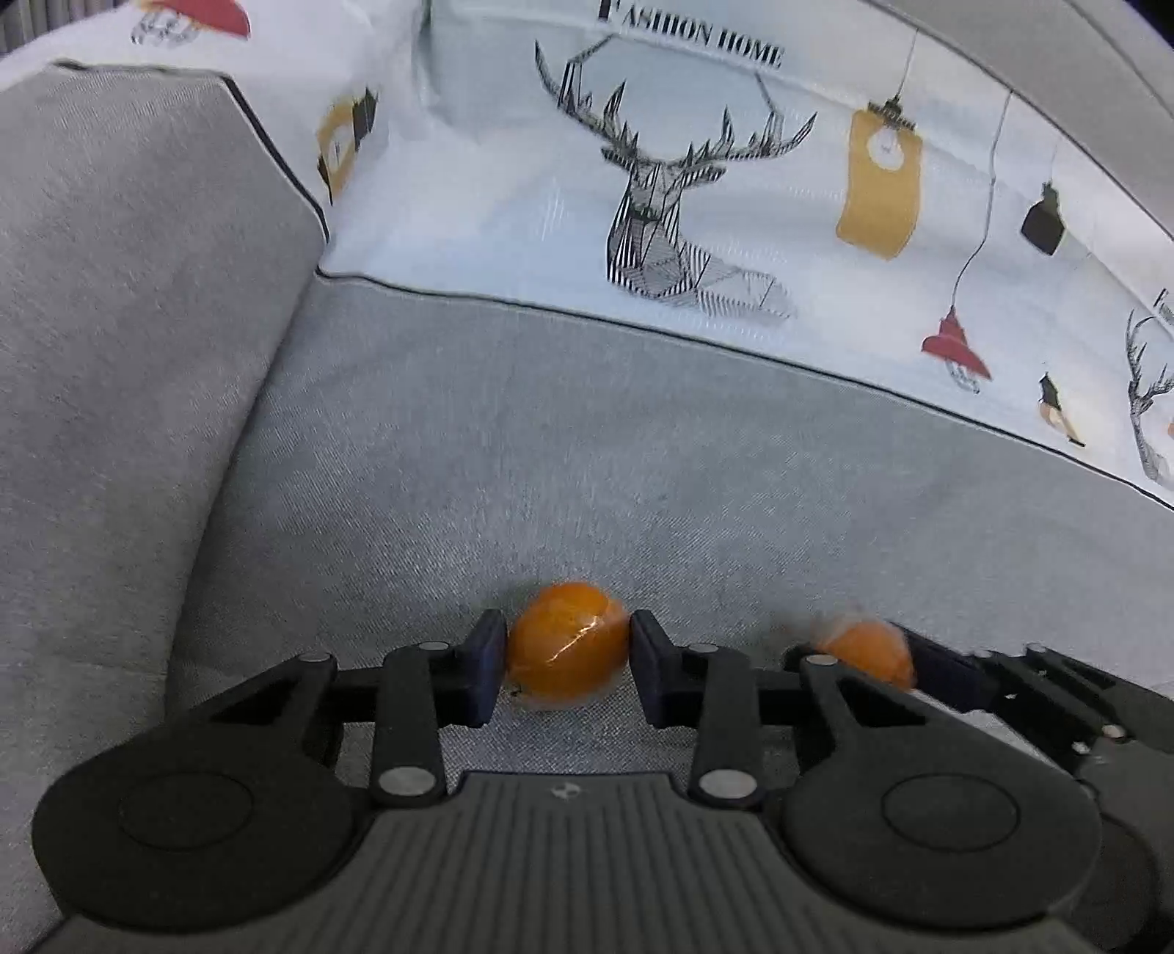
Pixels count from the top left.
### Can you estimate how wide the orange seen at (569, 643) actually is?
around 3.0 cm

